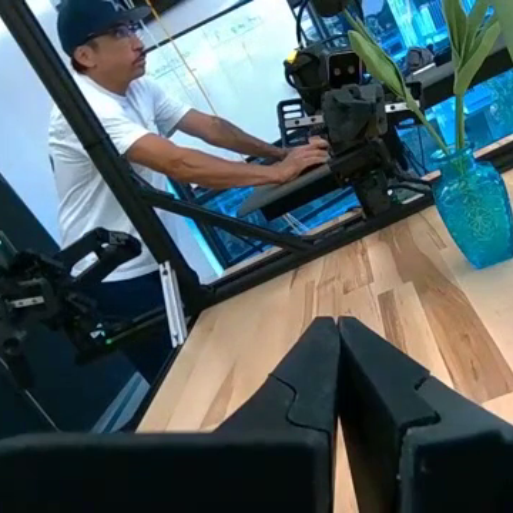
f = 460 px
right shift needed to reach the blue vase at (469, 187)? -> yes
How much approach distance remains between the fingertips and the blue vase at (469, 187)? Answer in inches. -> roughly 13.9 inches
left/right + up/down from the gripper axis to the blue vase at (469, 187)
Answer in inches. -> right: 6.2 inches, then down: 1.6 inches
